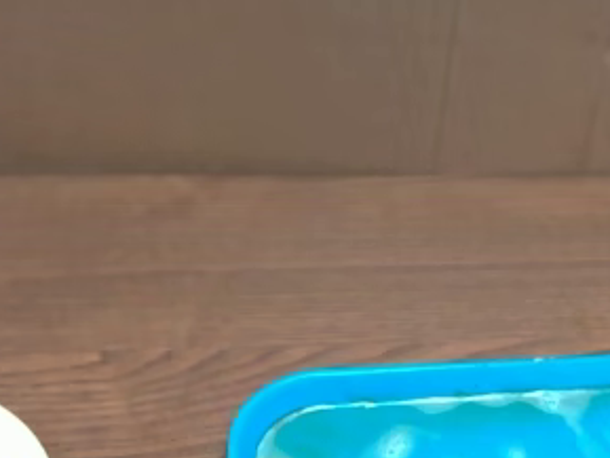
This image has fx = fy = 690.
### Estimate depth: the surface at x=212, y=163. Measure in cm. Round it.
61 cm

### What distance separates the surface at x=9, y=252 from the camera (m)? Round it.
0.49 m

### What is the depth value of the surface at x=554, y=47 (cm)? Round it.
57 cm

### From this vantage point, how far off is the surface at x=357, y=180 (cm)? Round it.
61 cm

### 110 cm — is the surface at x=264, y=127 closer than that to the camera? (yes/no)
yes

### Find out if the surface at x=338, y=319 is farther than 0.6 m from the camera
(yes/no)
no

